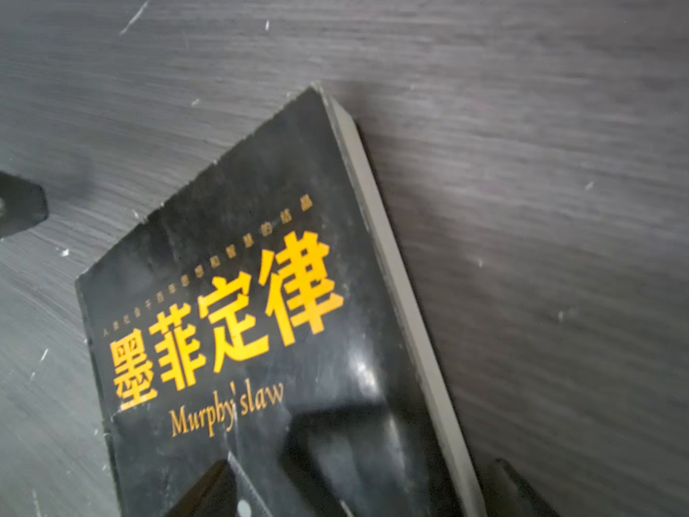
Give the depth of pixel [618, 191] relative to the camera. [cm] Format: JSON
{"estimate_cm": 8.5}
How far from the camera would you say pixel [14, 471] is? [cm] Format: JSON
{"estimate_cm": 21.6}
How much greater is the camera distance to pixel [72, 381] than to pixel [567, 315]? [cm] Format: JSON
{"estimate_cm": 10.3}
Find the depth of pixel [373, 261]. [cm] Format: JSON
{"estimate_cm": 9.3}
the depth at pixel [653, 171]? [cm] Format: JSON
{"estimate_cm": 8.2}
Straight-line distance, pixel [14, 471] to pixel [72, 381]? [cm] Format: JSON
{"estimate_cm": 8.5}
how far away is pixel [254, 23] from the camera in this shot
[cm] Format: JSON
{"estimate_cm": 14.3}
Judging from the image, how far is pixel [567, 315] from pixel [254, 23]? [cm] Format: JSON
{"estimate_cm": 14.7}
